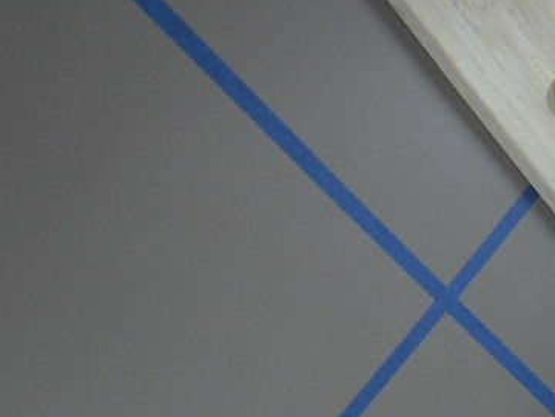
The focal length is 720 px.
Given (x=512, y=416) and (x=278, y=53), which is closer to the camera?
(x=278, y=53)

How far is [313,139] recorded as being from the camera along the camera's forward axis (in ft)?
1.226

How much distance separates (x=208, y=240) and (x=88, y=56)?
0.101 meters

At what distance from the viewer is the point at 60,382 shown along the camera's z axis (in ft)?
1.162

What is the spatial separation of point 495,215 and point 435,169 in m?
0.048

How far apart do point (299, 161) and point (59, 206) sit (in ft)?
0.387

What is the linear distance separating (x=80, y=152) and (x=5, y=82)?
0.140 ft

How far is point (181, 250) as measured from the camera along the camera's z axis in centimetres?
36.3

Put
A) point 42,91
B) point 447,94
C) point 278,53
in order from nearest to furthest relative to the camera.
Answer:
1. point 42,91
2. point 278,53
3. point 447,94

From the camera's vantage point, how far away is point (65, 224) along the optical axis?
0.348m

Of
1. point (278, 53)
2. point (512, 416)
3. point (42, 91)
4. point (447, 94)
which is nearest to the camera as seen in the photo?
point (42, 91)

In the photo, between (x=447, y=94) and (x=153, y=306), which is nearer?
(x=153, y=306)

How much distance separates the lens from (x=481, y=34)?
374 mm

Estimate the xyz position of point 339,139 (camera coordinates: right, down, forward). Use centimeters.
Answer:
(3.3, -3.6, 37.7)

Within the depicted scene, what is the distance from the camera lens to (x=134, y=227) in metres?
0.356

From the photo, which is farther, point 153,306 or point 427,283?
point 427,283

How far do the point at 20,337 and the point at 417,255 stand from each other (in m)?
0.207

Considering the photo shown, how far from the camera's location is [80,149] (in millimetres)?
347

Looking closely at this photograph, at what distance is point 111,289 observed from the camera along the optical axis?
0.356m

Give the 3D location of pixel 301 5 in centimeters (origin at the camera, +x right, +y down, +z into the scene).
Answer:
(1.2, -10.0, 36.5)

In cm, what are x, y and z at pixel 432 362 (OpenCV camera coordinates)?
(8.9, 8.9, 40.3)

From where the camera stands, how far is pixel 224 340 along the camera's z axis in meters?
0.372
